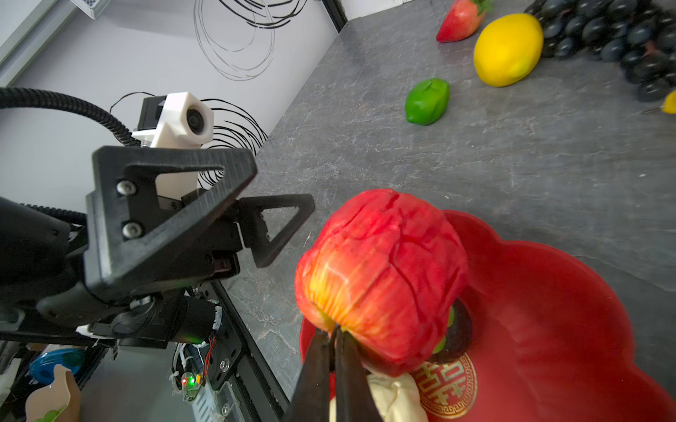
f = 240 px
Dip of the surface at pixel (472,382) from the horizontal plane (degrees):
3
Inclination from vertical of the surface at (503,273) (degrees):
38
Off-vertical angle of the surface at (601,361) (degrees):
36
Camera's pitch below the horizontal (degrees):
46
